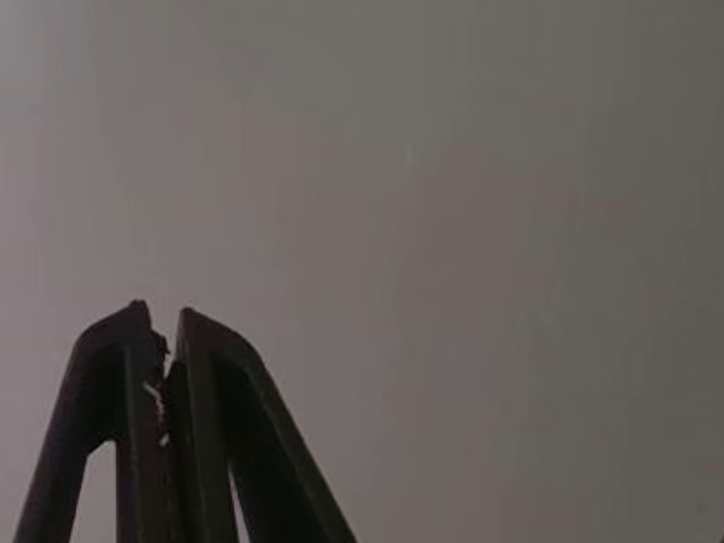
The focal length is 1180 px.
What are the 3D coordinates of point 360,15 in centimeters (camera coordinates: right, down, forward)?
(-0.4, -12.3, 60.8)

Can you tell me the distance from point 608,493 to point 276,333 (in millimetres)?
239

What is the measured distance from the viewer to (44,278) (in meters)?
0.69

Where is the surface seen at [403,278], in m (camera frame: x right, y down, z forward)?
(0.020, 0.005, 0.694)

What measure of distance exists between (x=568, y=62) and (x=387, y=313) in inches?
6.64

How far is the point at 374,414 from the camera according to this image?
752 millimetres

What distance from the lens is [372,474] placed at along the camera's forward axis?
0.78 m

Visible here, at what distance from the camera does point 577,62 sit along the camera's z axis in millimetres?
628

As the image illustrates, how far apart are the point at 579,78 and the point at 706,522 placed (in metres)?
0.33

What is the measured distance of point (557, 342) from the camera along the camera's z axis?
0.72m

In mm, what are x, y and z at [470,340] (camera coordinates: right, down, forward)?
(59, 41, 721)

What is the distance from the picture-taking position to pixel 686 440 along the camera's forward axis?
77.0cm

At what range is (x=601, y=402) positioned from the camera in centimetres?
75.1

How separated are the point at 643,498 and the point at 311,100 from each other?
34.7 cm

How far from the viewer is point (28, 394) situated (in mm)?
735

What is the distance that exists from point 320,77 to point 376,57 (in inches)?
1.13

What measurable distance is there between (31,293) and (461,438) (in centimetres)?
27.9

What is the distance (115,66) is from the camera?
61.5 cm
